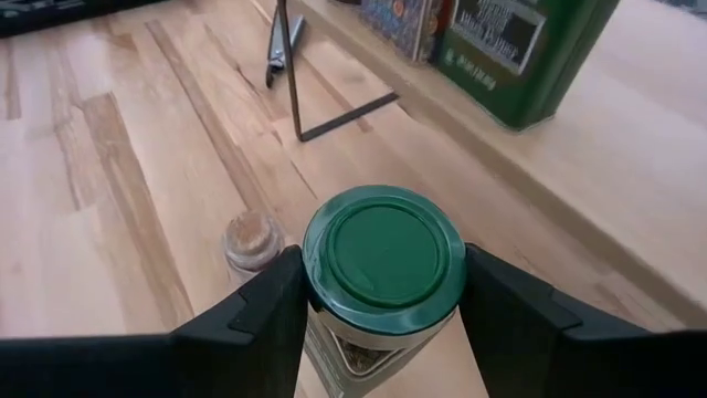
### What's the camera depth reading for the surface at column 589, row 73?
A: 703 millimeters B: 363 millimeters C: 188 millimeters
C

### Between the surface at column 640, row 230 and the surface at column 485, row 309, which is at greater depth?
A: the surface at column 485, row 309 B: the surface at column 640, row 230
B

### The surface at column 240, row 160 is how far from the camera?
A: 582 millimeters B: 349 millimeters
B

